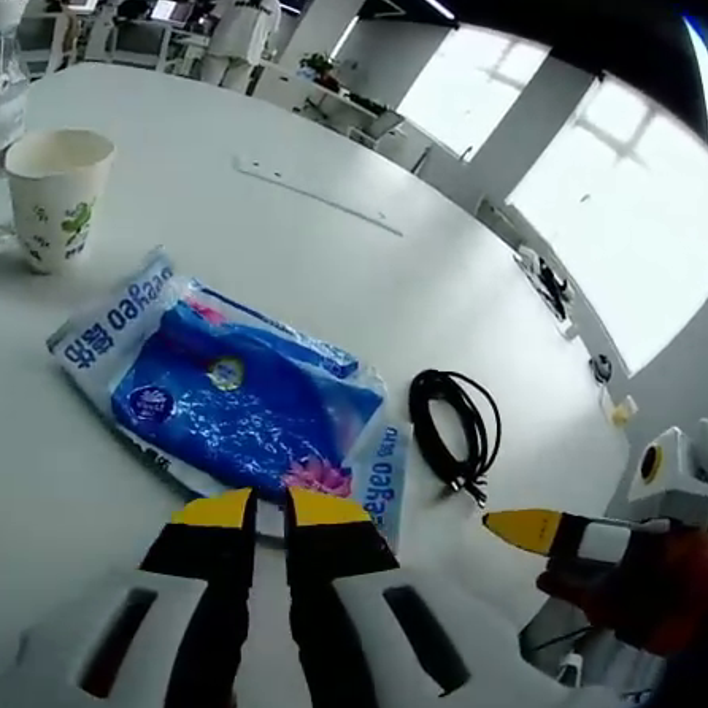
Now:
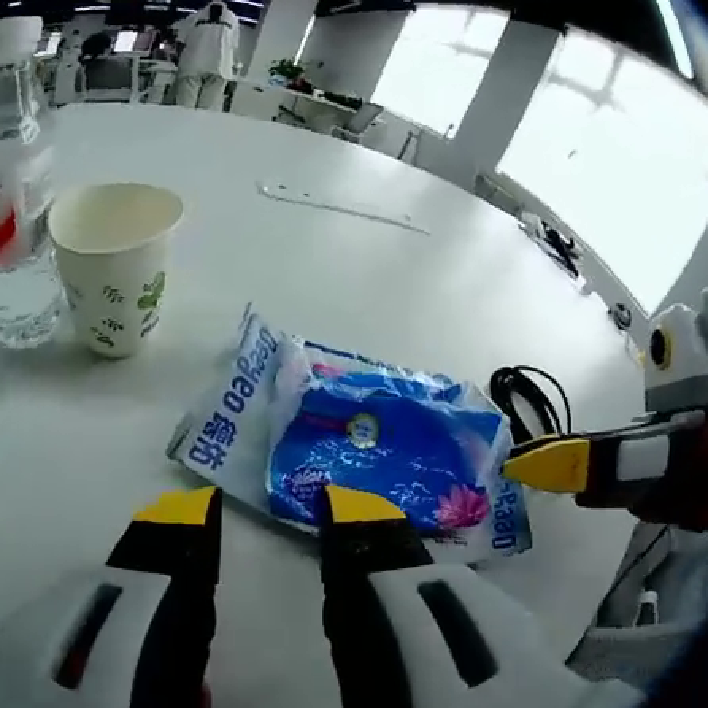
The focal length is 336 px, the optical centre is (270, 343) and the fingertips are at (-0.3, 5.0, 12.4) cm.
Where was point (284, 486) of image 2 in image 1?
[130, 398]
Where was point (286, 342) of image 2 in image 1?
[182, 281]
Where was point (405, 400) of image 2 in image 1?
[276, 355]
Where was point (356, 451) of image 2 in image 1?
[214, 389]
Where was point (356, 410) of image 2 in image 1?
[220, 350]
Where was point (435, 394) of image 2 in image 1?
[332, 368]
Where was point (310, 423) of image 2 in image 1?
[173, 350]
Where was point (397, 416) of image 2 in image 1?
[266, 369]
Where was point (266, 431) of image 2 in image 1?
[135, 349]
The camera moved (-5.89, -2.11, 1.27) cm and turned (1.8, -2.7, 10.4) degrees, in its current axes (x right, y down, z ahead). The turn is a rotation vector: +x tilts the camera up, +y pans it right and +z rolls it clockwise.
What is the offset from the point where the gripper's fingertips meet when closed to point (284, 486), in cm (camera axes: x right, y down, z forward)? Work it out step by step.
Match in image 1: (130, 398)
Lens distortion: too large to triangulate
Depth: about 13.7 cm
Right of the camera: about 0.6 cm
Down from the camera: about 6.3 cm
Offset = (right, down, depth) - fingertips = (0.6, 6.3, 13.7) - (-0.3, 5.0, 12.4) = (0.9, 1.3, 1.3) cm
If I closed now, would that point be between the fingertips? maybe
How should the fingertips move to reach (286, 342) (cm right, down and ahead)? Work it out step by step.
Match in image 1: (182, 281)
Lens distortion: small
Without the rotation = (182, 281) rotated by (-1.8, 2.7, -10.4) degrees = (190, 308)
Disparity in x = 190 - 286 = -96 px
Pixels from centre = 190 - 270 = -80 px
Depth = (focal length * move right - pixels from centre * move ahead) / disparity = (336 * (-5.89) - (-80) * 1.27) / (-96) = (-1979.04 - (-101.6)) / (-96) = -1877.44 / (-96) = 19.6 cm
Right of the camera = (x - centre x) * depth / focal length = (286 - 270) * 19.6 / 336 = 0.9 cm
Down from the camera = (y - centre y) * depth / focal length = (342 - 343) * 19.6 / 336 = -0.1 cm
Offset = (right, down, depth) - fingertips = (0.9, -0.1, 19.6) - (-0.3, 5.0, 12.4) = (1.2, -5.1, 7.2) cm
If I closed now, would that point be between the fingertips? no
